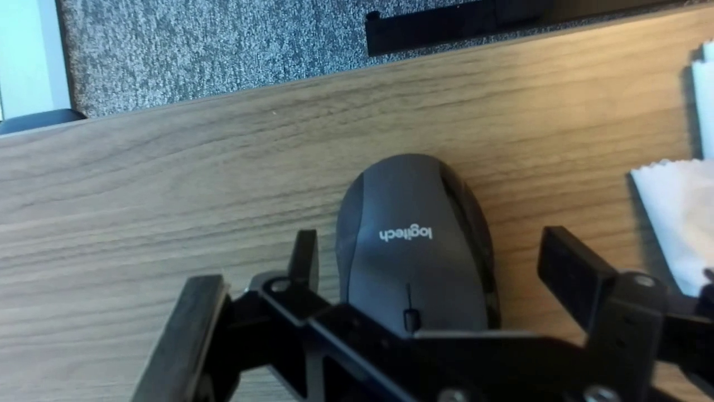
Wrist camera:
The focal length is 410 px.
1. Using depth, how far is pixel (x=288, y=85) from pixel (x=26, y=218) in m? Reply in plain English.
Straight-line distance, pixel (x=288, y=85) to pixel (x=26, y=218): 0.171 m.
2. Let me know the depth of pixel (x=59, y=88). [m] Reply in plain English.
In this image, the depth of pixel (x=59, y=88) is roughly 1.022 m.
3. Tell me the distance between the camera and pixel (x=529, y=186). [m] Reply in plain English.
The distance from the camera to pixel (x=529, y=186) comes out to 0.184 m.
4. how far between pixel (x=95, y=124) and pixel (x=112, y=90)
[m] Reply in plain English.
The 3D distance between pixel (x=95, y=124) and pixel (x=112, y=90) comes to 0.961 m.
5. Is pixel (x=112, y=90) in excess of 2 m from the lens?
no
